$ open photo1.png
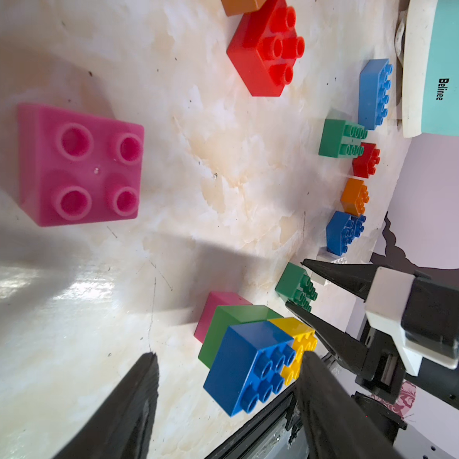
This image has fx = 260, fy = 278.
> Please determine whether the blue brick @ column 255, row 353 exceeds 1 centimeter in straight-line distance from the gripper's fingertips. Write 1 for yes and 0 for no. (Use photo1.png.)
1
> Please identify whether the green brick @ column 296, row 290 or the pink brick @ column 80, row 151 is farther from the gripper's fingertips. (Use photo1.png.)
the green brick
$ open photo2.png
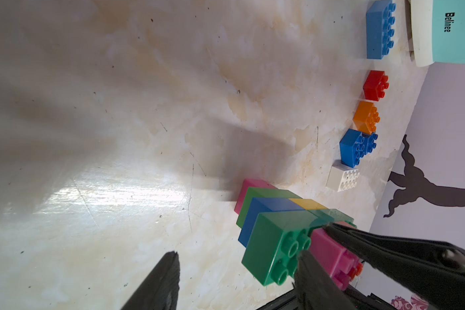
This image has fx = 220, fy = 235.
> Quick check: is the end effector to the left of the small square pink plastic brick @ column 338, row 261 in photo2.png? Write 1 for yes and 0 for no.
1
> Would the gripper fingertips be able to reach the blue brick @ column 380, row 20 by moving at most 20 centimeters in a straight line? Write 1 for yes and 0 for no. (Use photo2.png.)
0
